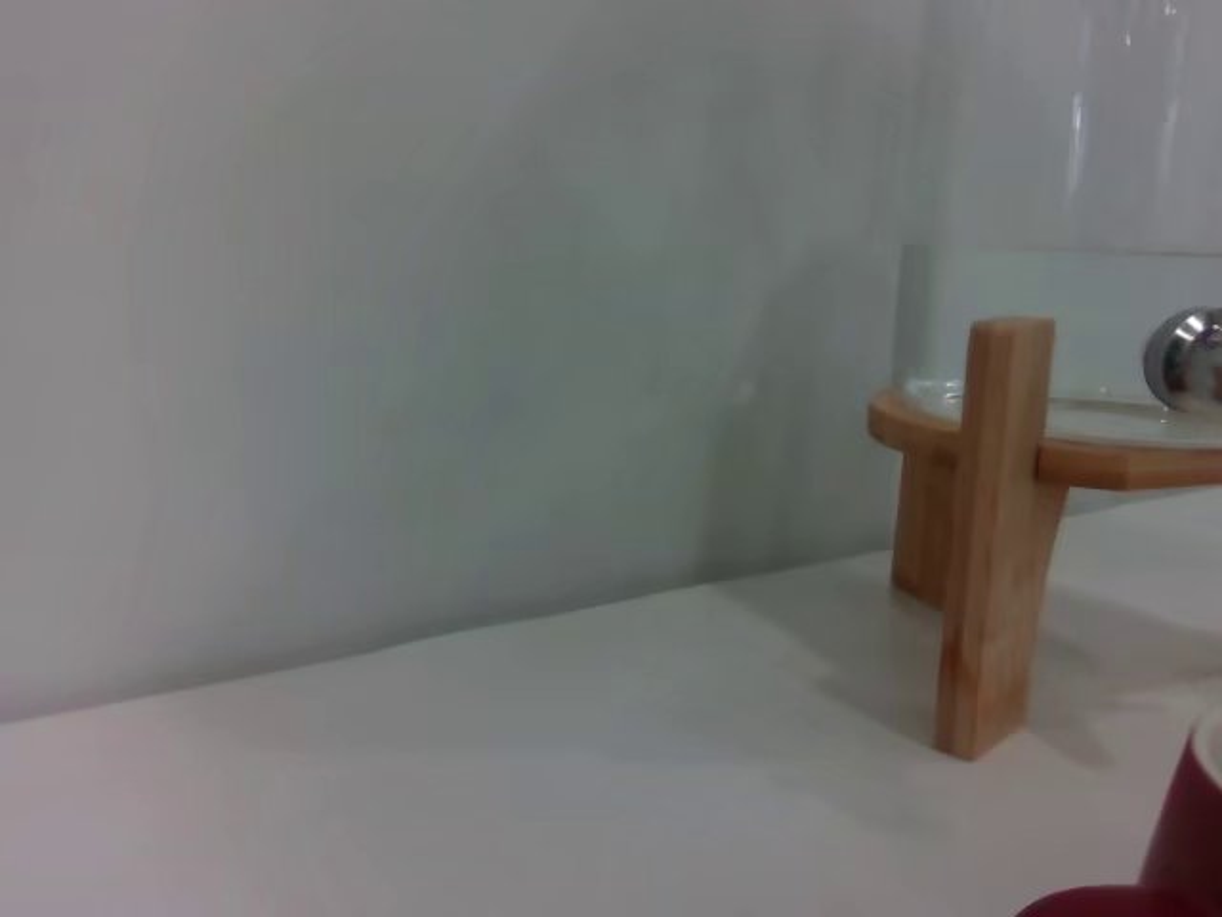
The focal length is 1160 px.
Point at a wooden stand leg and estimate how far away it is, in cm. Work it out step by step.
Pixel: (1007, 514)
Edge pixels: (989, 748), (1024, 319)
Apparent size = sqrt((1024 - 989)**2 + (748 - 319)**2) = 430 px
Physical size ~ 14.1 cm
Depth = focal length * physical size / apparent size = 1160 * 14.1 / 430 = 38.0 cm
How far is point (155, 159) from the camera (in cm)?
38.3
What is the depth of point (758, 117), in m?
0.51
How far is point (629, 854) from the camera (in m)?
0.32
